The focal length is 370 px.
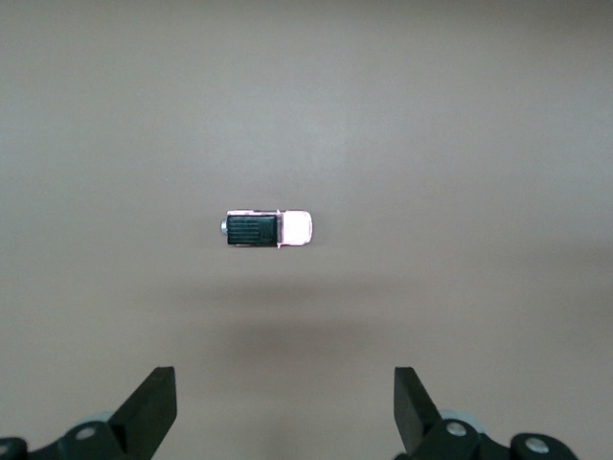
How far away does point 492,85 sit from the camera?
558 millimetres

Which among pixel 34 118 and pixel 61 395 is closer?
pixel 34 118

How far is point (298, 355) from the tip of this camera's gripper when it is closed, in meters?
0.449

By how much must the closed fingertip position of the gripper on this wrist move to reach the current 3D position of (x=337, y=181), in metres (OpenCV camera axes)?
(0.053, -0.142, 0.402)

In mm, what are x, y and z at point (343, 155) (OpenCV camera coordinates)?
(51, -119, 562)

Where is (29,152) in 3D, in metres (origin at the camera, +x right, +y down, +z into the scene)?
(-0.414, -0.120, 0.543)

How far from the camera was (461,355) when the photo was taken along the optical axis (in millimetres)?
604

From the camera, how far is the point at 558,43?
1.819ft

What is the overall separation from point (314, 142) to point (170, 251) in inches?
10.87

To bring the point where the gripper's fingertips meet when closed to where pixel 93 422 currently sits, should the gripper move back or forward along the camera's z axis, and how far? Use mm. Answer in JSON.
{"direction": "back", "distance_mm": 52}

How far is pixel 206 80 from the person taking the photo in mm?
541

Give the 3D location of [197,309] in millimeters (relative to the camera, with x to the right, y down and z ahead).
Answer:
(-175, 117, 580)

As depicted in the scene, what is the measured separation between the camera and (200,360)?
0.589 m

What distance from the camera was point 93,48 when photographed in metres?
0.530

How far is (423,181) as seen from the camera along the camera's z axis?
570 millimetres

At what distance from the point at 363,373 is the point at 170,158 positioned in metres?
0.452

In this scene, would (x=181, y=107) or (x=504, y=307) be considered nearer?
(x=181, y=107)

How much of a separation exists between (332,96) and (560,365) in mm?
576

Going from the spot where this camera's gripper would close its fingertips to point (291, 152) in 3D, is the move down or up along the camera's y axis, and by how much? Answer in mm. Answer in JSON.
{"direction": "up", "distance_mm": 184}

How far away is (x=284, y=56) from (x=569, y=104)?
17.34 inches

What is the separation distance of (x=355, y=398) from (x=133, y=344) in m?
0.366

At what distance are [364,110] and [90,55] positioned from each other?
406 millimetres

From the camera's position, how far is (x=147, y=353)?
1.915 feet

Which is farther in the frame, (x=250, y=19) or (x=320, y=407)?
(x=320, y=407)

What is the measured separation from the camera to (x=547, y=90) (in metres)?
0.562
